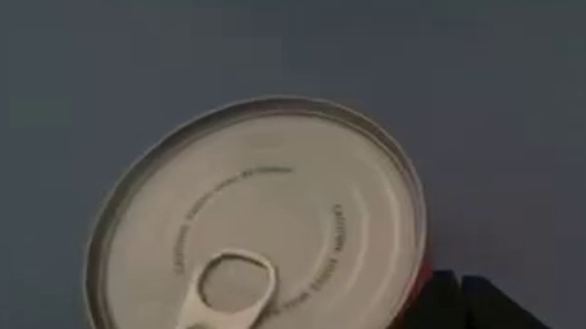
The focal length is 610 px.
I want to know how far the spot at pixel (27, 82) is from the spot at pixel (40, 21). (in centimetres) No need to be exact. 4 centimetres.
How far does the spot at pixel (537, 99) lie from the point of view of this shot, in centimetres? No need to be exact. 21 centimetres.
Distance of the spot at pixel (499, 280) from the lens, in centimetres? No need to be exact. 18 centimetres.
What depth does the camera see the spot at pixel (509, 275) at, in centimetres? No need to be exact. 18 centimetres.
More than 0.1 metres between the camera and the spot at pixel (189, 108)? Yes.
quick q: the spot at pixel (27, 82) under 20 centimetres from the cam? No.
